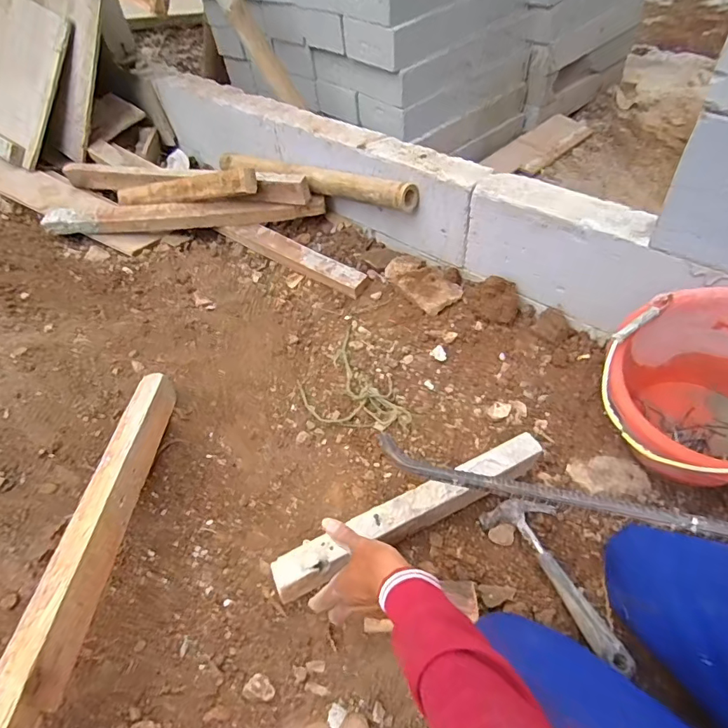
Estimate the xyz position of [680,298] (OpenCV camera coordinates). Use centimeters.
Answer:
(46.3, -9.6, 68.5)

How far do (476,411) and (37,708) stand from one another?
69.9cm

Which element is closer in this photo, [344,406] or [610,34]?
[344,406]

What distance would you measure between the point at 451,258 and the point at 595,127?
1.274m

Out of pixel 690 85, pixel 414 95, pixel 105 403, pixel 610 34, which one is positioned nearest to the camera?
pixel 105 403

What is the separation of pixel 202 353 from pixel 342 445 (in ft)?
1.095

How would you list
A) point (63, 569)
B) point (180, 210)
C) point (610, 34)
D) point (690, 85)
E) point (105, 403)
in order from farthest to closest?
1. point (690, 85)
2. point (610, 34)
3. point (180, 210)
4. point (105, 403)
5. point (63, 569)

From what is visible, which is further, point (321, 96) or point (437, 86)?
point (321, 96)

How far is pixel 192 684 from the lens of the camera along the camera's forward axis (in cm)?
53.2

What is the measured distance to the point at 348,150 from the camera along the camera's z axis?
1.114 meters

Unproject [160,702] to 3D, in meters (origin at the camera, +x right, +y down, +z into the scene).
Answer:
(-0.222, 0.370, 0.511)

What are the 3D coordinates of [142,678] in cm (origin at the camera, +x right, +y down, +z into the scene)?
(-24.7, 35.2, 52.3)

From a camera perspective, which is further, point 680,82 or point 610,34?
point 680,82

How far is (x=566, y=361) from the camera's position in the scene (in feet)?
2.989

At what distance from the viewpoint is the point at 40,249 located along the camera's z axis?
1.242 meters

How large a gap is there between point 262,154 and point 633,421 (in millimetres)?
1257

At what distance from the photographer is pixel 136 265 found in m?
1.204

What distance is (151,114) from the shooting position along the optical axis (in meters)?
1.767

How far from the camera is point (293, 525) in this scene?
691 millimetres

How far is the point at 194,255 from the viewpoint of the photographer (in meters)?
1.237

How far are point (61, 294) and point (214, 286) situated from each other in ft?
1.024

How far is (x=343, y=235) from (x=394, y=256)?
19.7 centimetres

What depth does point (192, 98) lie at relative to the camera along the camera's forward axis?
1.476m
